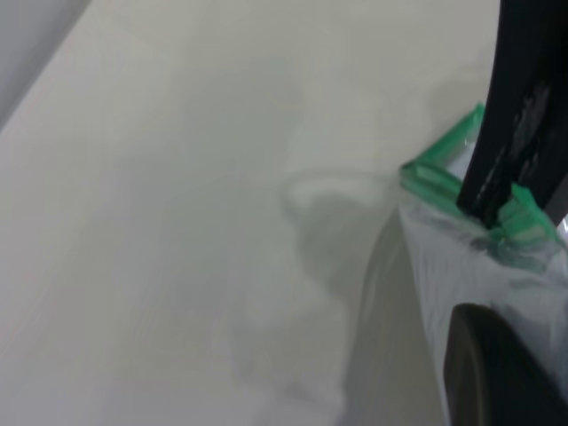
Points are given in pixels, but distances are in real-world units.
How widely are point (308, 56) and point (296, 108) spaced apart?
0.057m

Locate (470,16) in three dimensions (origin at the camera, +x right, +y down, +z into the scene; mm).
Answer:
(143, -161, 435)

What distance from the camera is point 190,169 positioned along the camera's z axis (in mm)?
354

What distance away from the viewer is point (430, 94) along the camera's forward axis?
391mm

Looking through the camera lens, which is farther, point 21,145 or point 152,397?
point 21,145

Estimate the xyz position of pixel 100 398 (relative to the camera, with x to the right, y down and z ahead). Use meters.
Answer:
(-0.093, 0.088, 0.270)

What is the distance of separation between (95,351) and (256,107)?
196mm

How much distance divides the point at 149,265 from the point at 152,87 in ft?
0.488

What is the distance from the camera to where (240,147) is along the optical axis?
14.35 inches

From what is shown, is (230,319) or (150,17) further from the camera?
(150,17)

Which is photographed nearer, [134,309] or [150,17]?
[134,309]

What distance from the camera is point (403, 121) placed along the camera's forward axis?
0.377m

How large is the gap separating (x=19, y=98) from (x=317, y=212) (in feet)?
0.769

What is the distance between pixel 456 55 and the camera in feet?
1.358

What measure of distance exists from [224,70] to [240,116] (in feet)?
0.163

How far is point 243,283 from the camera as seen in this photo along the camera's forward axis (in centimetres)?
30.7

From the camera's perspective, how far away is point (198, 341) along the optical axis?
0.944ft

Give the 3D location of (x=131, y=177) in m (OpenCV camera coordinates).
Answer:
(-0.101, -0.027, 0.349)

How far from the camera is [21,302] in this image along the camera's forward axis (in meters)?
0.300

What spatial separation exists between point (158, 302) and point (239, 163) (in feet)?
0.351

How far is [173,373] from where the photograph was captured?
27.7cm
